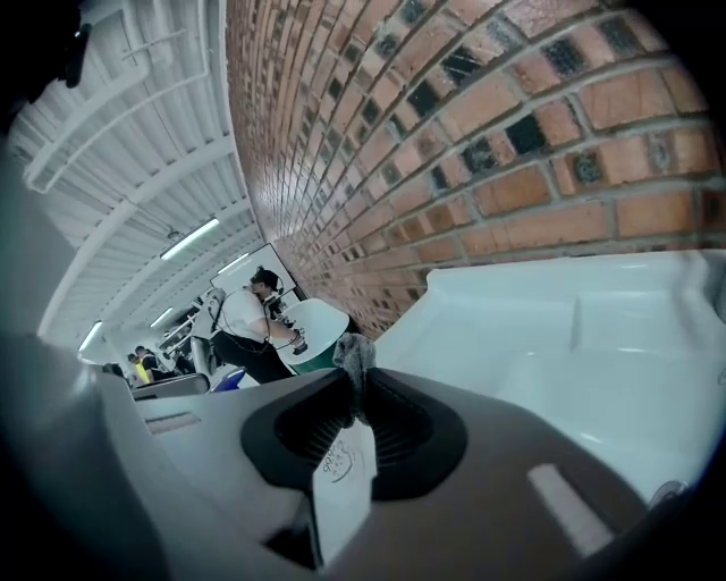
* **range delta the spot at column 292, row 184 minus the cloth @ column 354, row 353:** 60.7 centimetres.
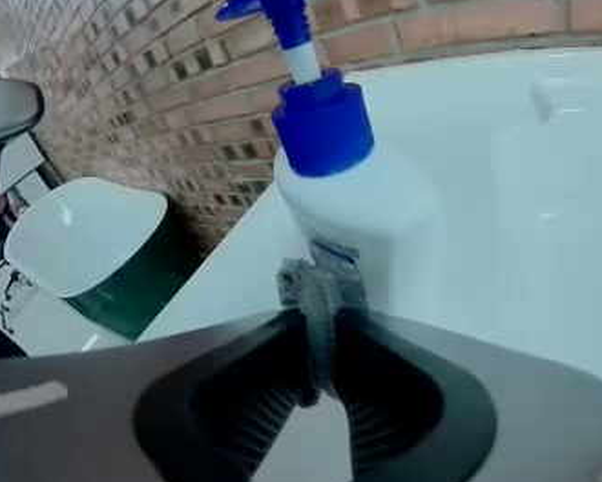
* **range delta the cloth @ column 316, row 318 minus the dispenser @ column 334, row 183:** 3.3 centimetres.
